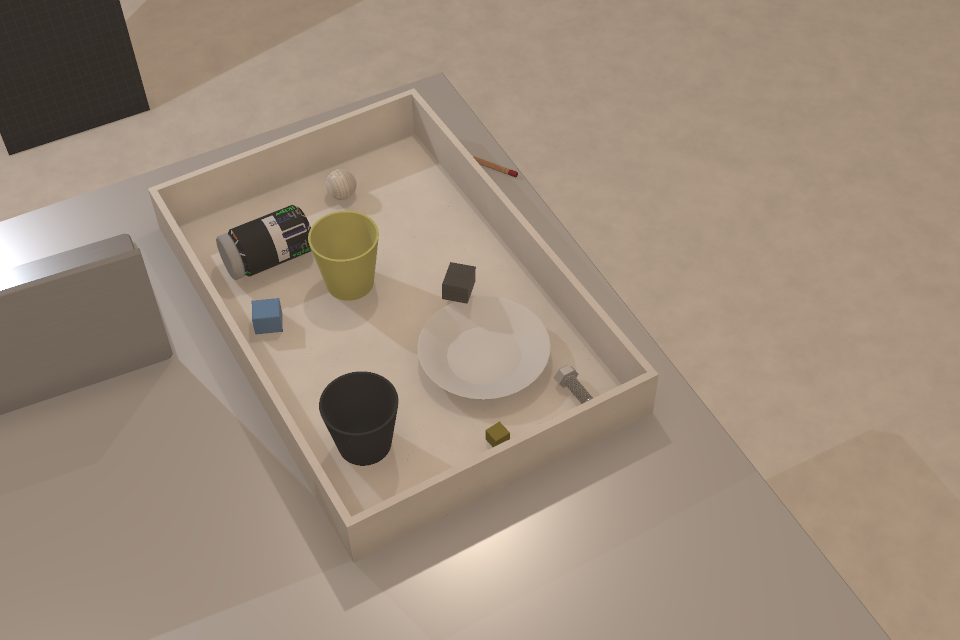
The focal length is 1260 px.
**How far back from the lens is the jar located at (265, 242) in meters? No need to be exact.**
About 1.6 meters.

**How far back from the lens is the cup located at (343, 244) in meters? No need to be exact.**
About 1.6 meters.

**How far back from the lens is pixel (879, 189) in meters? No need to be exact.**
About 2.7 meters.

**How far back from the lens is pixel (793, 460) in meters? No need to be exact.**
About 2.3 meters.

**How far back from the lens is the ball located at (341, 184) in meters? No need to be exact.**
About 1.7 meters.

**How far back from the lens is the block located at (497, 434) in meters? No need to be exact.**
About 1.5 meters.

